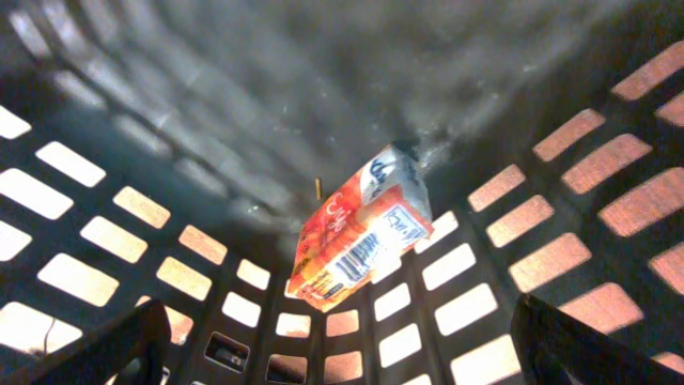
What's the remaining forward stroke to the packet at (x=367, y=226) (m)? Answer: approx. 0.055 m
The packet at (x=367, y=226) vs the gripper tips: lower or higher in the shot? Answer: higher
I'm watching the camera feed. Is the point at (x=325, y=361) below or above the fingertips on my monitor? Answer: below
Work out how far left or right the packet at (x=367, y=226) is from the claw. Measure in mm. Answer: 11 mm to the right
